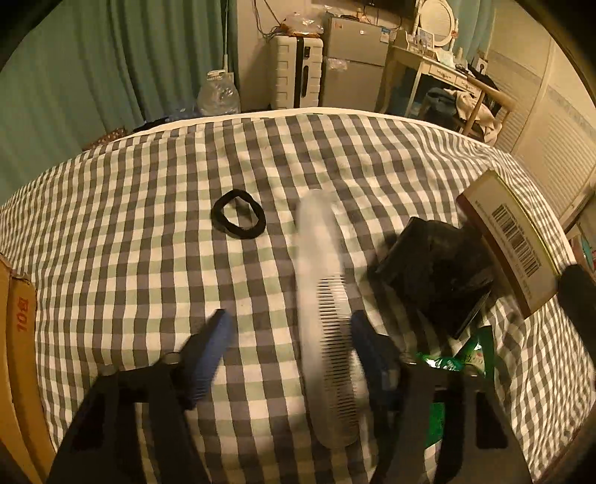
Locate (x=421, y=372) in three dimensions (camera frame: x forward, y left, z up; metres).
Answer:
(0.064, -0.048, -0.043)

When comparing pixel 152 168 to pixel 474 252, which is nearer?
pixel 474 252

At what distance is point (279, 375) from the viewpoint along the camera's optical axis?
9.9 centimetres

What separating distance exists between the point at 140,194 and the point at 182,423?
0.546 ft

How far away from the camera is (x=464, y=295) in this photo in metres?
0.095

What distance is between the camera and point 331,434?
8.4 centimetres

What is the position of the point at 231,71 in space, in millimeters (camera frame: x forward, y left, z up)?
(1209, 405, 1298)

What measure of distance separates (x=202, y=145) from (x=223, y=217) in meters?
0.081

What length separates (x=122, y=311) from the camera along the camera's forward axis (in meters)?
0.108

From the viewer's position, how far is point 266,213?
14.5cm

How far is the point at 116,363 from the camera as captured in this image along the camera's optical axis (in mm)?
92

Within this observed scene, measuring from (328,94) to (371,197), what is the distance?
1.386 metres

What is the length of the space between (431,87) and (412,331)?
1.635 metres

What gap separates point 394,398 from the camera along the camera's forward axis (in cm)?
6.2

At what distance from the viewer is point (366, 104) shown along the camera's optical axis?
4.035ft

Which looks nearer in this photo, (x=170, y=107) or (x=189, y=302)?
(x=189, y=302)

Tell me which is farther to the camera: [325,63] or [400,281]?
[325,63]

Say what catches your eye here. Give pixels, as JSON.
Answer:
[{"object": "black hair tie", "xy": [238, 213]}, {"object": "clear comb", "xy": [324, 298]}]
